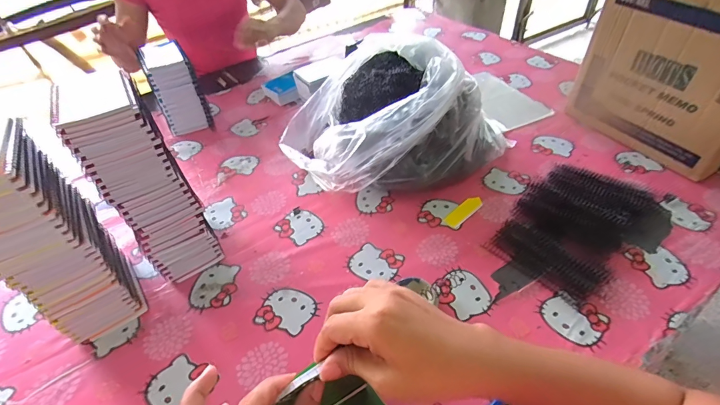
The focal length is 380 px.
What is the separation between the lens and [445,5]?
2383 mm

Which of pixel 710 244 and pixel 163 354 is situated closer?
pixel 163 354

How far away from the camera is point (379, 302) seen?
260 millimetres

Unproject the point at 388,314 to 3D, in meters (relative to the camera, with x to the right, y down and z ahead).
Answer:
(0.019, 0.073, 0.250)

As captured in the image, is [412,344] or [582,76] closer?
[412,344]

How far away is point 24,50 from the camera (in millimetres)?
1326

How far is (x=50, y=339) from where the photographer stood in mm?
553

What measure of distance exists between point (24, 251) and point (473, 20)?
2.367 metres

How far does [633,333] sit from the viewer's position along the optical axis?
513mm

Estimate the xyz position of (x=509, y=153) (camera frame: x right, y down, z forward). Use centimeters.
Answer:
(31.4, -10.3, 80.3)

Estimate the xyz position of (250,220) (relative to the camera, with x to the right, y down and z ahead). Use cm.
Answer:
(-20.4, 3.3, 70.6)

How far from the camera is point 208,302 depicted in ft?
1.925

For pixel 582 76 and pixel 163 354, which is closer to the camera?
pixel 163 354

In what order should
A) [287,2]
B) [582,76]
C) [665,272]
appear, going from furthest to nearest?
[287,2]
[582,76]
[665,272]

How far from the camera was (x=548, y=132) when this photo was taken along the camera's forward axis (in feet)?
2.859

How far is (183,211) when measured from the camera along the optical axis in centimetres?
56.8

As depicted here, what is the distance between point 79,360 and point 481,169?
0.725 metres

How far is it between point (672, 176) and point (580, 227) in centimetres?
24.7

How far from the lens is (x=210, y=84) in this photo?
3.581ft

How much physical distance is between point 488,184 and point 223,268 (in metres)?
0.516

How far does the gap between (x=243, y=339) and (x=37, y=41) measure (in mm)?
1475

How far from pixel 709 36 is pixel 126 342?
1011 millimetres

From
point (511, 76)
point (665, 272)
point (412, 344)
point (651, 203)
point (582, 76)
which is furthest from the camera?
point (511, 76)
